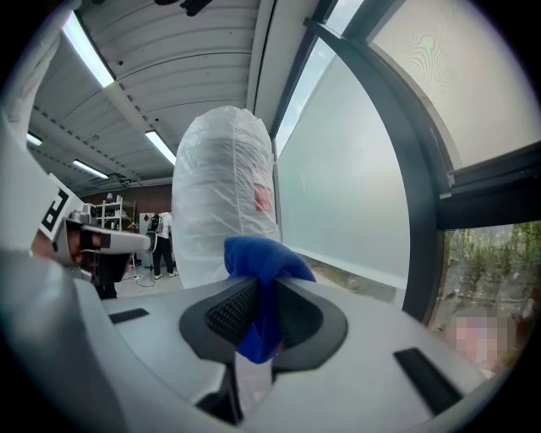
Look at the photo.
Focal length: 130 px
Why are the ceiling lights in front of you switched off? They aren't off; the ceiling lights are lit.
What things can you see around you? Gripper fingers, a cloth, a large wrapped object, windows, ceiling lights, shelves and a person in the background.
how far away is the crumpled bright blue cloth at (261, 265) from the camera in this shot Roughly 104 millimeters.
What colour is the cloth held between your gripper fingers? The cloth is blue.
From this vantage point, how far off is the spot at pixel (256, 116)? Roughly 1620 millimeters.
